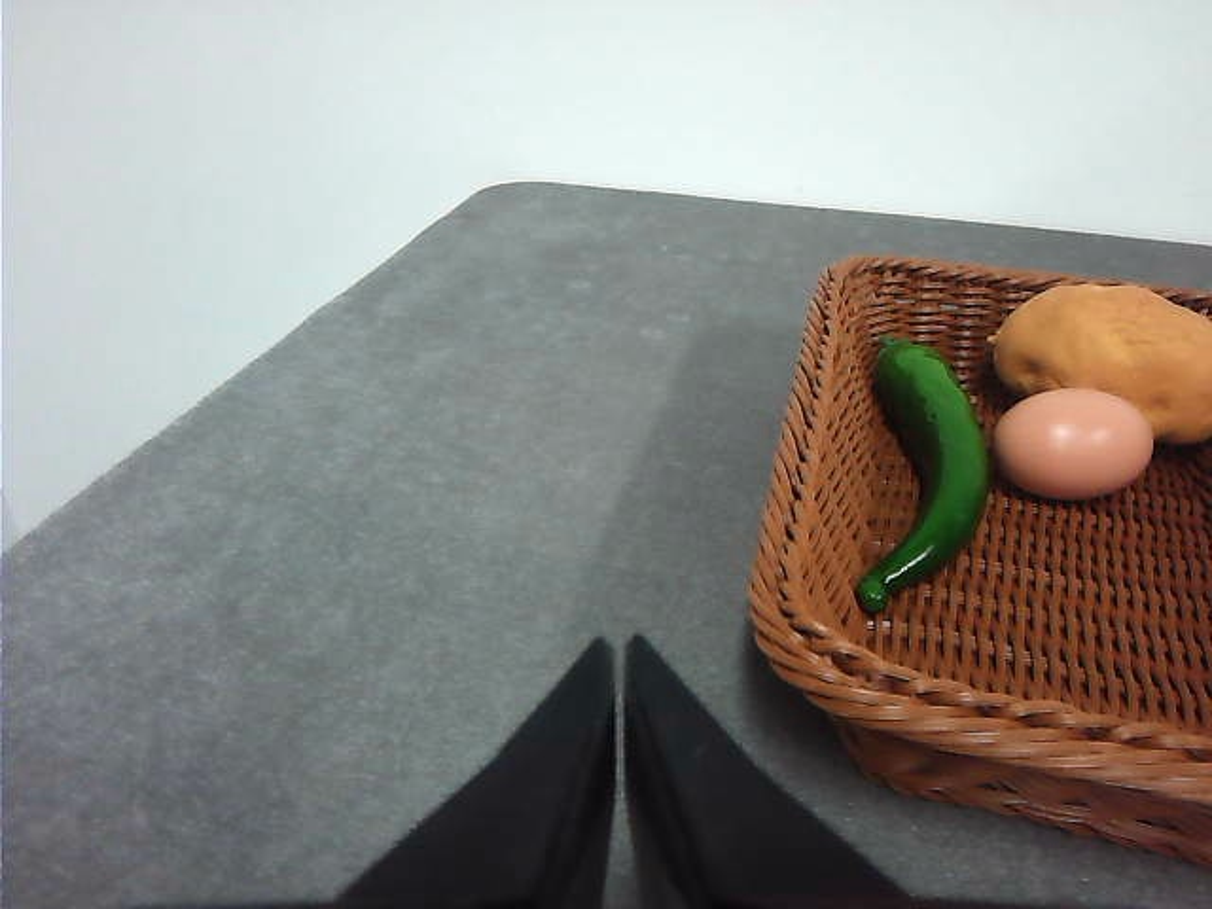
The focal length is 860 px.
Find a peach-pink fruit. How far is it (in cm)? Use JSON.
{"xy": [1074, 440], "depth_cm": 32.4}
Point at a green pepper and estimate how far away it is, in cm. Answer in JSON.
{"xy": [936, 455], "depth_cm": 33.0}
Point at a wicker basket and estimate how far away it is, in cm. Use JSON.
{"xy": [834, 654], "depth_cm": 20.3}
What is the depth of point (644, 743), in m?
0.09
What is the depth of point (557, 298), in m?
0.53
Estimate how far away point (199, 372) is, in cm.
86.3
